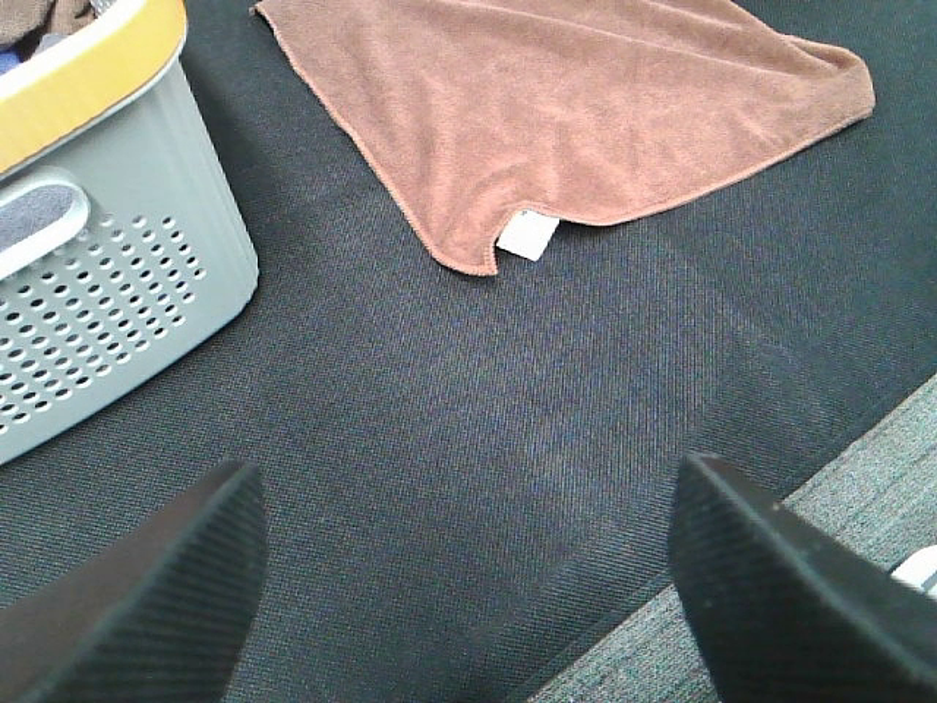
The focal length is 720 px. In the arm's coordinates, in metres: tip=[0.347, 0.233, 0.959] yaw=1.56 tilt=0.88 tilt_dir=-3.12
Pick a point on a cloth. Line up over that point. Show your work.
Cloth: pixel (603, 110)
Going straight down, the gripper lands at: (471, 647)
Offset right in the picture ~ 0.088 m
Offset up in the picture ~ 0.327 m
Picture right, in the arm's axes = (cos(yaw), sin(yaw)) = (cos(1.56), sin(1.56)) = (0.011, 1.000)
Picture up, in the arm's axes = (-sin(yaw), cos(yaw)) = (-1.000, 0.011)
Move = offset right * picture right + offset up * picture up = 0.088 * (0.011, 1.000) + 0.327 * (-1.000, 0.011) = (-0.326, 0.092) m
New position = tip + move = (0.347, 0.233) + (-0.326, 0.092) = (0.021, 0.325) m
Distance to move = sqrt((-0.326)**2 + 0.092**2) = 0.339 m
Lined up already (within 0.02 m)? 0.339 >= 0.02, so no
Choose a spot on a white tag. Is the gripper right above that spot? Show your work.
White tag: pixel (529, 230)
Going straight down, the gripper lands at: (471, 647)
Offset right in the picture ~ 0.035 m
Offset up in the picture ~ 0.223 m
Picture right, in the arm's axes = (cos(yaw), sin(yaw)) = (cos(1.56), sin(1.56)) = (0.011, 1.000)
Picture up, in the arm's axes = (-sin(yaw), cos(yaw)) = (-1.000, 0.011)
Move = offset right * picture right + offset up * picture up = 0.035 * (0.011, 1.000) + 0.223 * (-1.000, 0.011) = (-0.223, 0.037) m
New position = tip + move = (0.347, 0.233) + (-0.223, 0.037) = (0.124, 0.270) m
Distance to move = sqrt((-0.223)**2 + 0.037**2) = 0.226 m
Lined up (within 0.02 m)? 0.226 >= 0.02, so no
